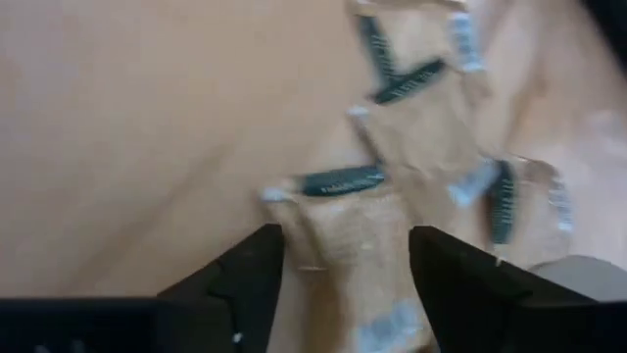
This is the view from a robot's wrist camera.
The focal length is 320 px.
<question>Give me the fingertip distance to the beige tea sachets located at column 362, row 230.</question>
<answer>My estimate: 0.2 in.</answer>
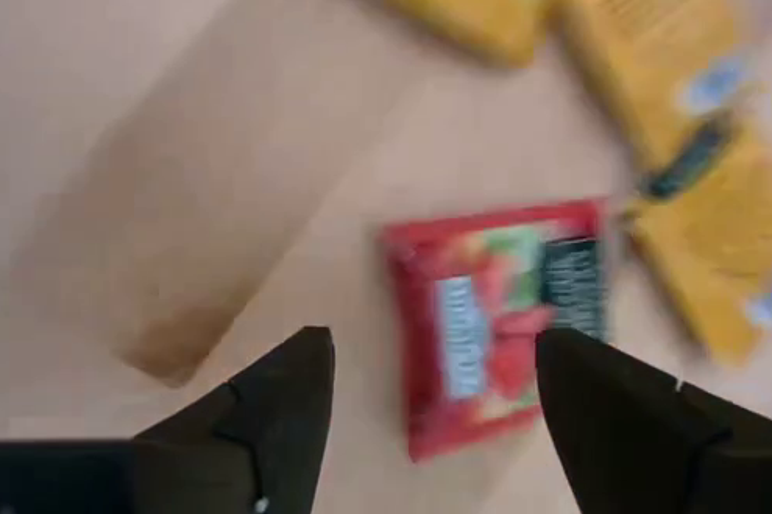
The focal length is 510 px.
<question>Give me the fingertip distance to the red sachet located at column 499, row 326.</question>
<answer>My estimate: 1.3 in.</answer>
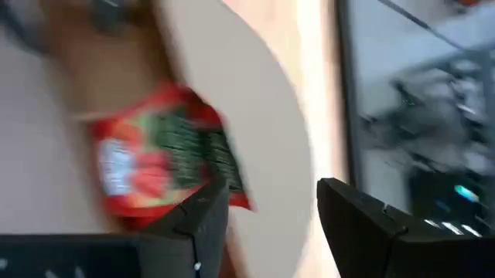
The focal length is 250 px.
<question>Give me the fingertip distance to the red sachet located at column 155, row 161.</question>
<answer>My estimate: 2.8 in.</answer>
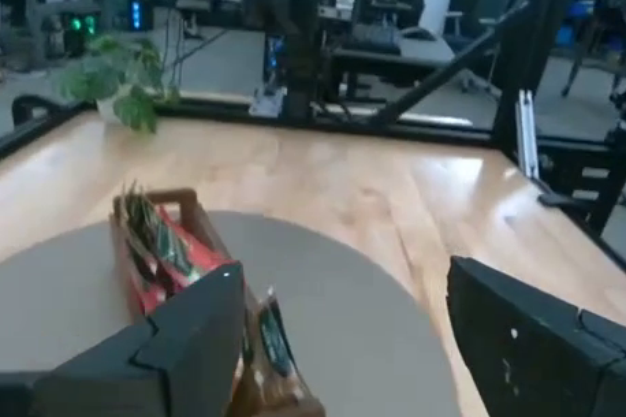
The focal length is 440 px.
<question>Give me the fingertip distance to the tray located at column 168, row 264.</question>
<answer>My estimate: 7.0 in.</answer>
